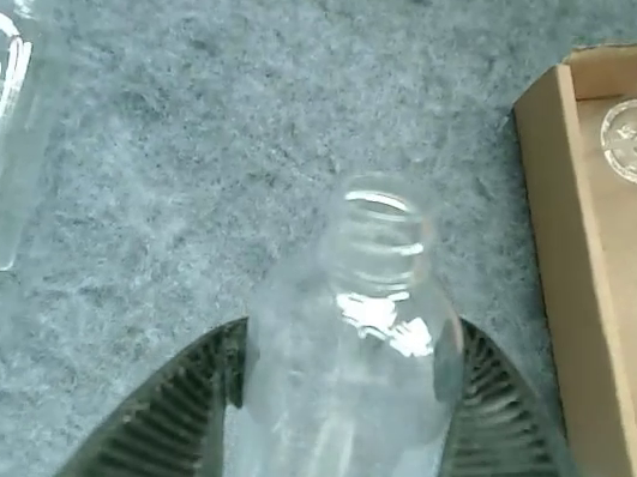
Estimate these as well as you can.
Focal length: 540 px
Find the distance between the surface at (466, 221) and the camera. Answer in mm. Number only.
225
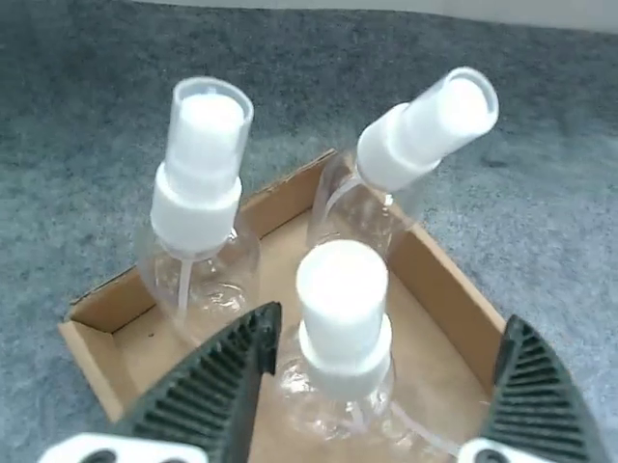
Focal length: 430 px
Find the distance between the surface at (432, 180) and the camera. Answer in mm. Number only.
279
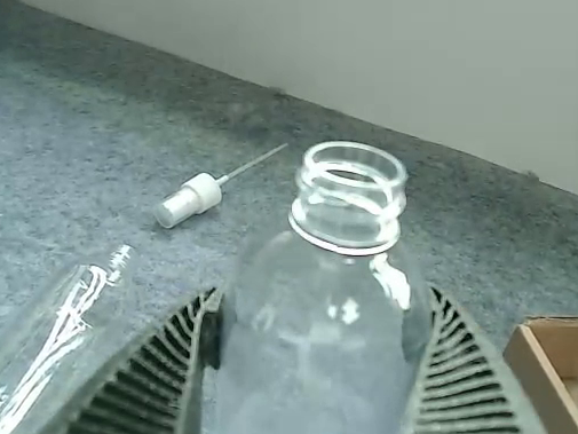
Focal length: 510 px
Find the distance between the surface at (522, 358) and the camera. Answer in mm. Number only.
235
